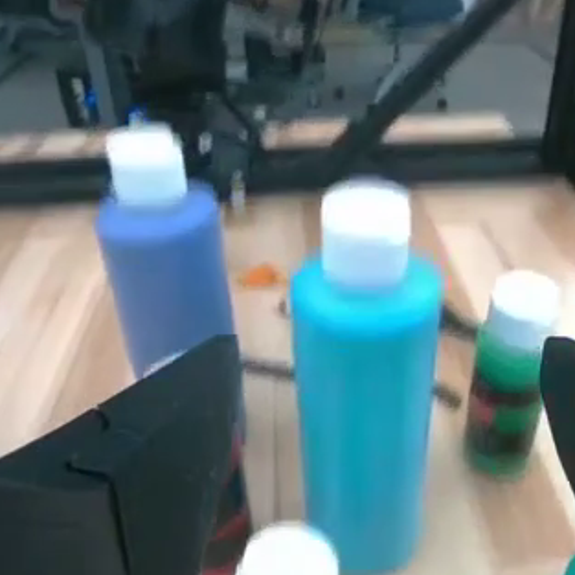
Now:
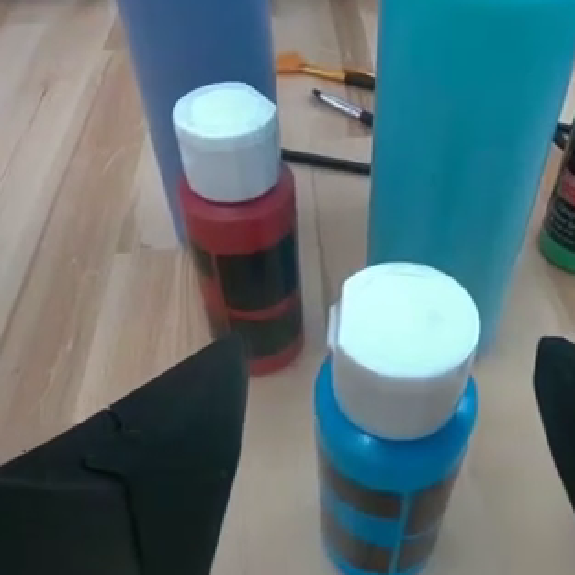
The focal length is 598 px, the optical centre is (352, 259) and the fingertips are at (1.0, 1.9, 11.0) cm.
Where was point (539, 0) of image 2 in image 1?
[403, 328]
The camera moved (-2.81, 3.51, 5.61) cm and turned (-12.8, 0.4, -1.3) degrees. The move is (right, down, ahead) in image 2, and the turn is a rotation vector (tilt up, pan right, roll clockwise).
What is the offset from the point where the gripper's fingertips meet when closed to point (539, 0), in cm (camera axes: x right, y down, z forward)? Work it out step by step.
Match in image 1: (403, 328)
Lens distortion: small
Corrected for the turn = (403, 328) rotated by (12.8, -0.4, 1.3) degrees = (399, 195)
Disparity in y = 195 - 0 = 195 px
Pixels from centre = 195 - 259 = -64 px
Depth = (focal length * move down - pixels from centre * move ahead) / disparity = (598 * 3.51 - (-64) * 5.61) / 195 = (2098.98 - (-359.04)) / 195 = 2458.02 / 195 = 12.6 cm
Right of the camera = (x - centre x) * depth / focal length = (539 - 352) * 12.6 / 598 = 3.9 cm
Down from the camera = (y - centre y) * depth / focal length = (0 - 259) * 12.6 / 598 = -5.5 cm
From the fingertips = (right, down, depth) - fingertips = (3.9, -5.5, 12.6) - (1.0, 1.9, 11.0) = (2.9, -7.4, 1.6) cm
Would the fingertips close on that exact spot? no
